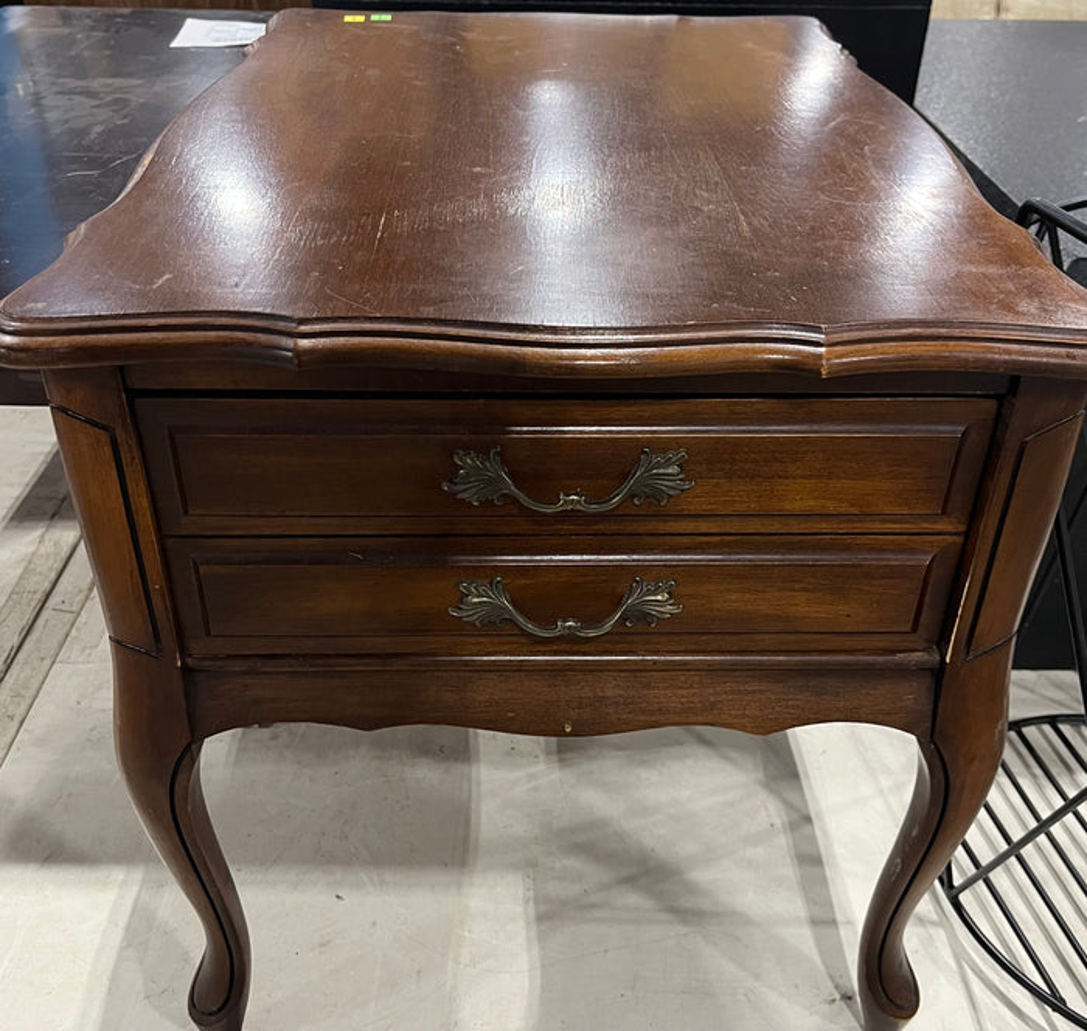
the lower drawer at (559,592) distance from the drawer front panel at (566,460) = 8.7 cm.
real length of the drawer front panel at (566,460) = 44.1 cm.
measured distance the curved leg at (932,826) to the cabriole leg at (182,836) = 46.6 cm.
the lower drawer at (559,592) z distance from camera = 91.6 cm.
